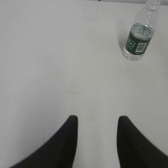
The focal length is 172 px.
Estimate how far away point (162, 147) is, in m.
0.336
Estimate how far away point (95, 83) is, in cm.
41.4
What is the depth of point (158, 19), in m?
0.631
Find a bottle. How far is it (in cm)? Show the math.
Position in the image: (138, 39)
Opposite edges: (132, 25), (154, 33)
Size in pixels = sqrt((154 - 132)**2 + (33 - 25)**2) = 23 px
Physical size ~ 5.7 cm
Depth = focal length * physical size / size in pixels = 172 * 5.7 / 23 = 42.6 cm
